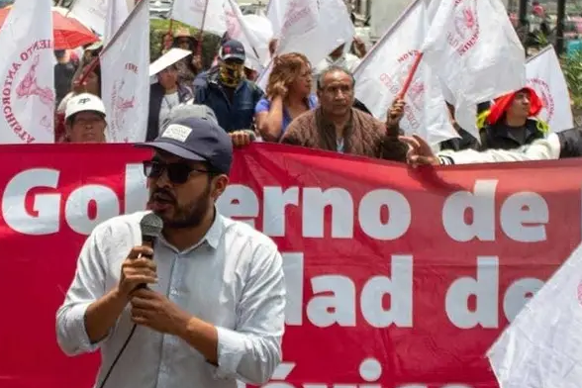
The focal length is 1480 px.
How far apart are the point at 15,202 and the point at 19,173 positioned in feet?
0.33

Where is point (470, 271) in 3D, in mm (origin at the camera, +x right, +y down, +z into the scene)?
(603, 261, 5047)

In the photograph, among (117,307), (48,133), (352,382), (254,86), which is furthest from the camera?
(254,86)

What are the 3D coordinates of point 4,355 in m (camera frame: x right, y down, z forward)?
(-0.95, 0.54, 4.85)

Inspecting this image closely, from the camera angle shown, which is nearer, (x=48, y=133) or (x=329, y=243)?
(x=329, y=243)

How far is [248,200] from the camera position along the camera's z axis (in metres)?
5.06

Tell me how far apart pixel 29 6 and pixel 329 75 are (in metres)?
2.58

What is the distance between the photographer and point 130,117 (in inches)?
359

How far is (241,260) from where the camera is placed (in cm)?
371

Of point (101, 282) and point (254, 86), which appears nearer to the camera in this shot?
point (101, 282)

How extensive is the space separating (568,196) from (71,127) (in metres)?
2.69

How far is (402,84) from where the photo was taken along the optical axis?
8199mm

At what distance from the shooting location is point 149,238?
3497 mm

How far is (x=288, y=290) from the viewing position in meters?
4.99

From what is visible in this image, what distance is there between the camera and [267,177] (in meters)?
5.07

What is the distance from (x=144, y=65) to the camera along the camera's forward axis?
9.26m

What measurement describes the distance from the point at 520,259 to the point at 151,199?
1.83 meters

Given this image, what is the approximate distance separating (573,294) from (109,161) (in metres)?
1.63

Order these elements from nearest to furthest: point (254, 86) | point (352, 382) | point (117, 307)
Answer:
point (117, 307) < point (352, 382) < point (254, 86)

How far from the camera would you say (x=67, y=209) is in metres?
4.96

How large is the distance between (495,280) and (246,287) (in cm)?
158

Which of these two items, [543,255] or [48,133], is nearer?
[543,255]

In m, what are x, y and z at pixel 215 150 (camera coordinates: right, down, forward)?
(-0.19, -0.11, 3.62)
